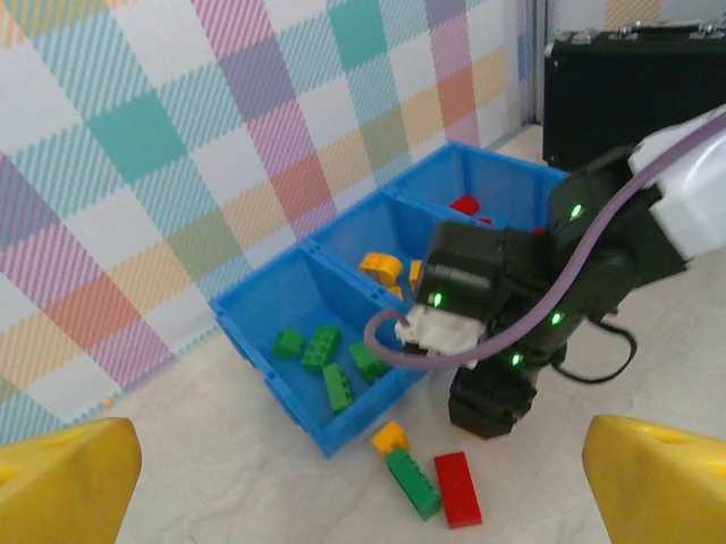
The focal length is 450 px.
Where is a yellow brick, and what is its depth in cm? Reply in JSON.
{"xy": [389, 439], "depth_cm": 46.2}
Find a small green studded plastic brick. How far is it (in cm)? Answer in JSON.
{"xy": [288, 346], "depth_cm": 60.0}
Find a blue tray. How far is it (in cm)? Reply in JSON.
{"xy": [309, 288], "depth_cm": 64.2}
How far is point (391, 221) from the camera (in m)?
0.683
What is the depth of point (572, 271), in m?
0.252
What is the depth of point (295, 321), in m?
0.649
